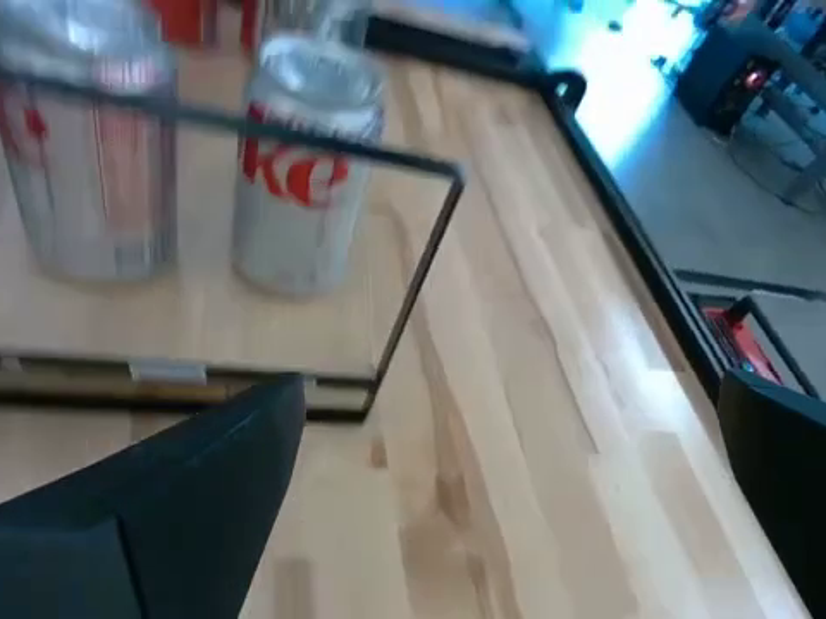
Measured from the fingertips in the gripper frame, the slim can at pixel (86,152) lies 16 cm to the left, 4 cm up and 13 cm forward.
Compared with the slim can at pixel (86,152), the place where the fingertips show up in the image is lower.
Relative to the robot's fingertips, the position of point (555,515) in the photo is lower.
